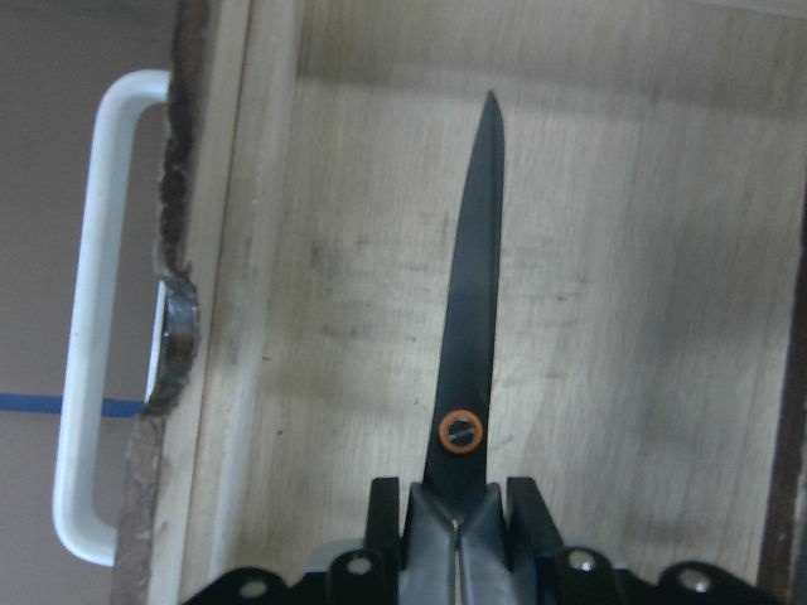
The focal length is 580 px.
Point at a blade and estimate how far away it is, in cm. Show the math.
Position in the image: (455, 475)
Edges: (452, 514), (478, 127)
Apparent size = √((478 − 452)² + (514 − 127)²) = 388 px
Physical size ≈ 9.2 cm
Distance from the camera = focal length × physical size / apparent size = 580 × 9.2 / 388 = 13.8 cm
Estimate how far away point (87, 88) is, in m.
0.322
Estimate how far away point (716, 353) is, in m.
0.237
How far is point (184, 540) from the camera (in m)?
0.197
